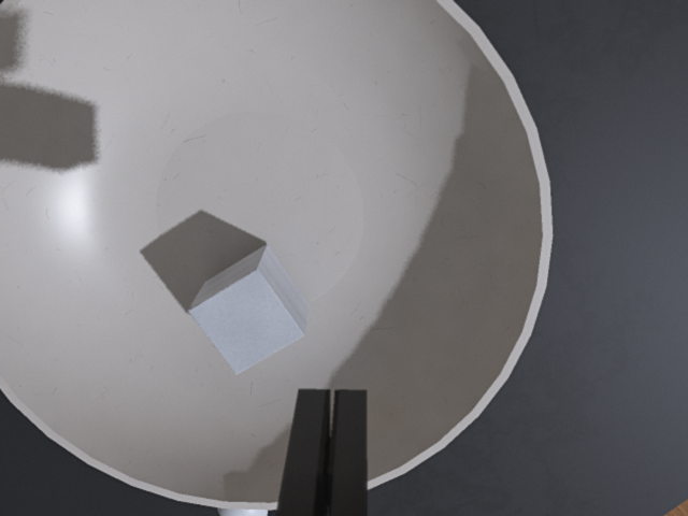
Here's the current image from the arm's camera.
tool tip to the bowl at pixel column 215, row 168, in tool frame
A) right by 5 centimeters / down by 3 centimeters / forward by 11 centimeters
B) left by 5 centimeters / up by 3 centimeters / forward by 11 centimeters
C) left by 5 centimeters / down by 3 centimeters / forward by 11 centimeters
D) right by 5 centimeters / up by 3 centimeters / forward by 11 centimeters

B)

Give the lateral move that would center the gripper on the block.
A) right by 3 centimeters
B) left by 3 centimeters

B)

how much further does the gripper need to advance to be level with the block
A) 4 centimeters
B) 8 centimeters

B)

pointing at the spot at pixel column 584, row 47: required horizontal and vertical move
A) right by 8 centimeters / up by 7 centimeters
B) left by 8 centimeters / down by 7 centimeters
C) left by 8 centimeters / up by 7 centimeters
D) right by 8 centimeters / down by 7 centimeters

A)

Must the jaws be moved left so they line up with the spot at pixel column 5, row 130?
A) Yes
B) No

A)

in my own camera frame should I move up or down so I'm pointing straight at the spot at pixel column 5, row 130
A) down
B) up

B)

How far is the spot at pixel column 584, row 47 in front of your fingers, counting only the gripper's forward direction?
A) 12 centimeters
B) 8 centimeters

A)

